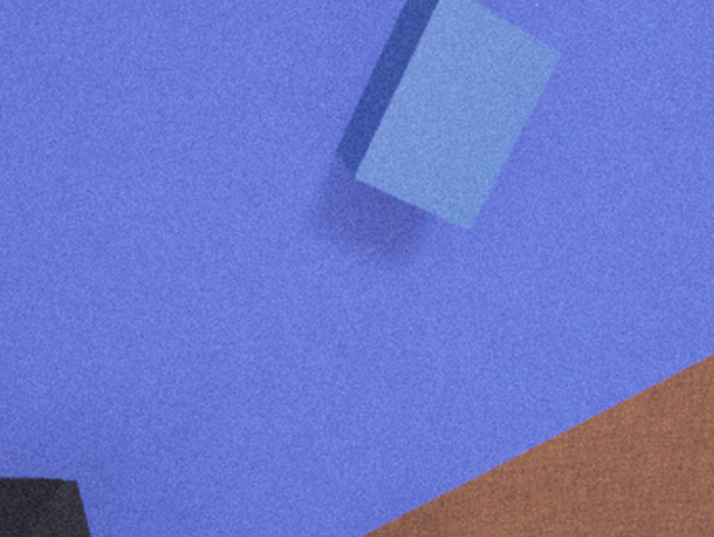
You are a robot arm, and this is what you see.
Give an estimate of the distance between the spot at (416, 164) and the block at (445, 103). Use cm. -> 1.6 centimeters.
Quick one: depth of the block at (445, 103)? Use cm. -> 15.6 centimeters.
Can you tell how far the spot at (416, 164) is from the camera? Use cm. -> 16.0 centimeters.
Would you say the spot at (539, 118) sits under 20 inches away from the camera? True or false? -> True.
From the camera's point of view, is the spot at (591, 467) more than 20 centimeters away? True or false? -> True.
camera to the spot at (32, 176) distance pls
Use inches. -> 7.2 inches.
